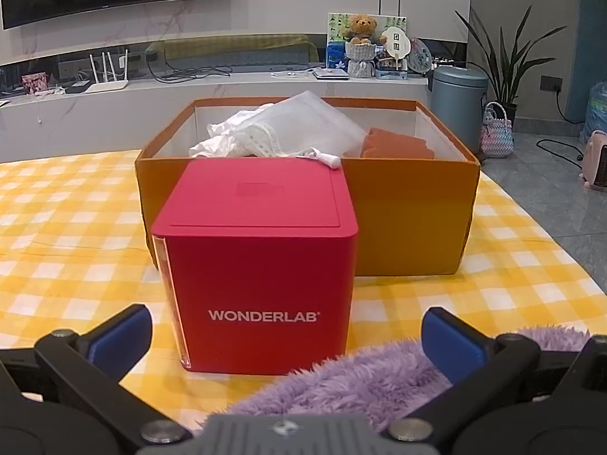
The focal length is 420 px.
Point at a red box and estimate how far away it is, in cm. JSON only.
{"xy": [255, 239], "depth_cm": 22.3}
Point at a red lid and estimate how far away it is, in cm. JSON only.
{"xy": [271, 197], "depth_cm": 26.4}
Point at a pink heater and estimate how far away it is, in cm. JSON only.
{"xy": [599, 156], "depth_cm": 139.6}
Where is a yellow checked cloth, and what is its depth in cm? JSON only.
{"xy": [52, 234], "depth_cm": 43.3}
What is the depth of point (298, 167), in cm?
30.4
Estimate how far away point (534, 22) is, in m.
1.84
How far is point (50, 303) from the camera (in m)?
0.33
